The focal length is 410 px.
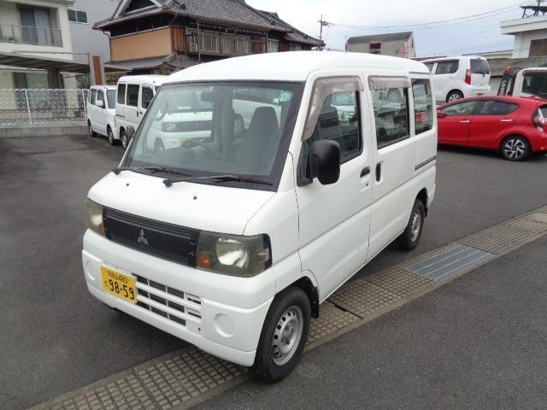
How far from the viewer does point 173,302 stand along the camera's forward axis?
2.39 m

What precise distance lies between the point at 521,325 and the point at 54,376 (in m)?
3.45

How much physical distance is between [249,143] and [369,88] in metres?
1.21

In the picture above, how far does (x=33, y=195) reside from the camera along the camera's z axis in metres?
7.02

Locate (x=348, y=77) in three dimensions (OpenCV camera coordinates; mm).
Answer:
(544, -929, 2982)

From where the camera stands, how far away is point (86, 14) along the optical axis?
94.3 ft

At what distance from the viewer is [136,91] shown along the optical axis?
416 inches

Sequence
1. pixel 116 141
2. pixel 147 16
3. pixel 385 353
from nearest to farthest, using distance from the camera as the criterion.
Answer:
pixel 385 353 → pixel 116 141 → pixel 147 16

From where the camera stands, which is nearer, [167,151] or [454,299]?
[167,151]

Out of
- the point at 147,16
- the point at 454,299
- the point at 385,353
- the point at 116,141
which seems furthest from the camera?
the point at 147,16

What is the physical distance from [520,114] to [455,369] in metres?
8.95

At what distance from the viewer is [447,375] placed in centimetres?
268

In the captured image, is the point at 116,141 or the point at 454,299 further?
the point at 116,141

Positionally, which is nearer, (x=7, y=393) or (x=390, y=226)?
(x=7, y=393)

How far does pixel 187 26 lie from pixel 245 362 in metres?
23.6

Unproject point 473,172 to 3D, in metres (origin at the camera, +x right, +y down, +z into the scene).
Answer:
(4.33, -0.69, 8.86)

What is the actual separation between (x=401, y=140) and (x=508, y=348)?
6.32 feet

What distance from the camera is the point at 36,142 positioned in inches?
524

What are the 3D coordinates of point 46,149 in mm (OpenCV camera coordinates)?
(-6631, -1636, 11984)

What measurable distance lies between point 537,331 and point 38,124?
52.5 ft

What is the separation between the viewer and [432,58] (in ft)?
52.7

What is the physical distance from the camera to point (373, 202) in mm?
3400

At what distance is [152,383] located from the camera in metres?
2.59
